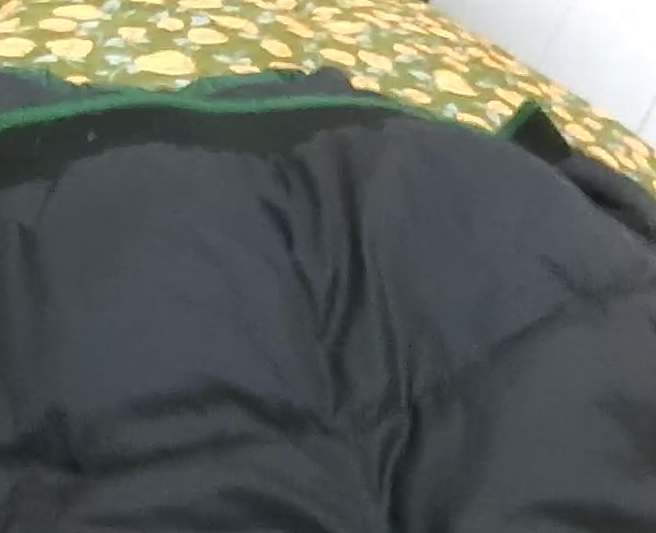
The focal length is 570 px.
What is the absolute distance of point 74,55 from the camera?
409 mm

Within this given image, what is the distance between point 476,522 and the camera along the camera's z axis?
0.122 meters

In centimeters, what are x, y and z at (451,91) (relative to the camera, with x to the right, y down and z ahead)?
(13.8, -18.9, 56.9)

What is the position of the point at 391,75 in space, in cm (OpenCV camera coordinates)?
(7.3, -19.6, 55.0)

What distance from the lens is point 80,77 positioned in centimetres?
38.1

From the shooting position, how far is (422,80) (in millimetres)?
569

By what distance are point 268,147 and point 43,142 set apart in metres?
0.090

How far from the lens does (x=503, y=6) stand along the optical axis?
1640 millimetres

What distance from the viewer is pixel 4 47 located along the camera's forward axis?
1.302 ft

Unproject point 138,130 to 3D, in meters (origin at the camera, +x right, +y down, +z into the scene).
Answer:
(-0.072, -0.057, 0.209)

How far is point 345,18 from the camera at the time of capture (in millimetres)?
689

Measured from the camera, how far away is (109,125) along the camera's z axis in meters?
0.204

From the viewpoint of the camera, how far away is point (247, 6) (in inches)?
24.89
